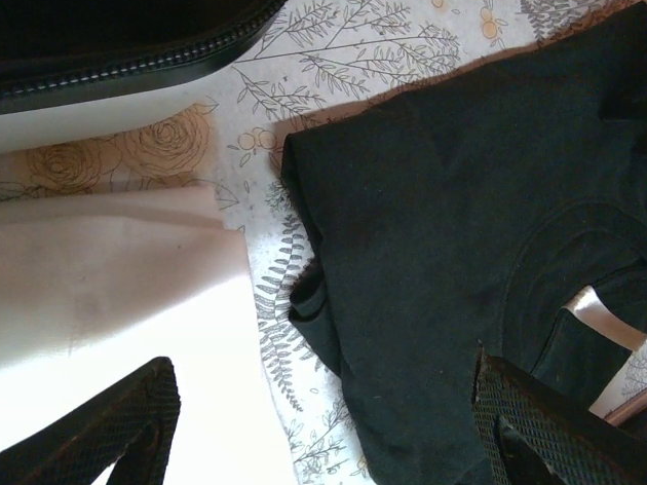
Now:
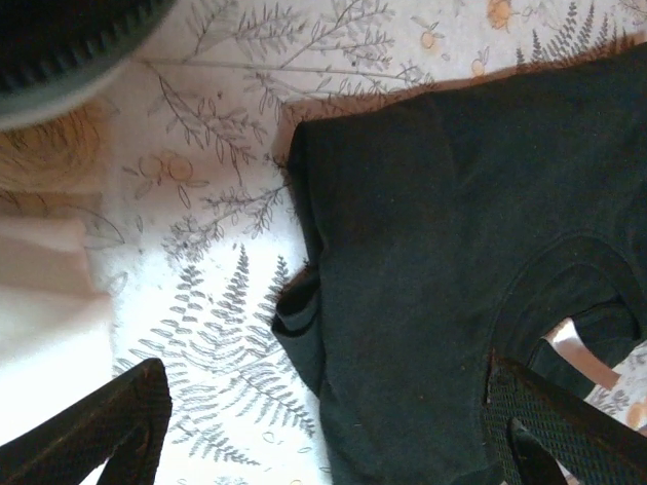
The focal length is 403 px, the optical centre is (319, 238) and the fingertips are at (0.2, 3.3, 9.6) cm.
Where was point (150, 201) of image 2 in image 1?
[251, 168]
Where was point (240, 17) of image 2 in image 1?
[289, 16]
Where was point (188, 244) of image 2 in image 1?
[284, 197]
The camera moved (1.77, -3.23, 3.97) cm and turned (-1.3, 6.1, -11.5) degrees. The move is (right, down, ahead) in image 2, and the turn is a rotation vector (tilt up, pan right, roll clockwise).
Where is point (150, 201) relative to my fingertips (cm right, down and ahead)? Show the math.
Match in image 1: (251, 168)
Lens distortion: small
Without the rotation = (251, 168) rotated by (1.3, -6.1, 11.5) degrees = (223, 140)
Parallax in x = 223 - 150 = 73 px
Pixels from centre = 223 - 319 = -96 px
Depth = (focal length × move right - pixels from centre × move ahead) / parallax = (403 × 1.77 - (-96) × 3.97) / 73 = (713.31 - (-381.12)) / 73 = 1094.43 / 73 = 15.0 cm
Right of the camera = (x - centre x) × depth / focal length = (150 - 319) × 15.0 / 403 = -6.3 cm
Down from the camera = (y - centre y) × depth / focal length = (201 - 238) × 15.0 / 403 = -1.4 cm
Offset = (right, down, depth) - fingertips = (-6.3, -1.4, 15.0) - (0.2, 3.3, 9.6) = (-6.5, -4.7, 5.4) cm
Between the fingers? no
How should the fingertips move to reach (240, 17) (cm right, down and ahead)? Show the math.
Match in image 1: (289, 16)
Lens distortion: small
Without the rotation = (289, 16) rotated by (1.3, -6.1, 11.5) degrees = (292, -4)
Parallax in x = 292 - 240 = 52 px
Pixels from centre = 292 - 319 = -27 px
Depth = (focal length × move right - pixels from centre × move ahead) / parallax = (403 × 1.77 - (-27) × 3.97) / 52 = (713.31 - (-107.19)) / 52 = 820.5 / 52 = 15.8 cm
Right of the camera = (x - centre x) × depth / focal length = (240 - 319) × 15.8 / 403 = -3.1 cm
Down from the camera = (y - centre y) × depth / focal length = (17 - 238) × 15.8 / 403 = -8.7 cm
Offset = (right, down, depth) - fingertips = (-3.1, -8.7, 15.8) - (0.2, 3.3, 9.6) = (-3.3, -12.0, 6.2) cm
Between the fingers? no
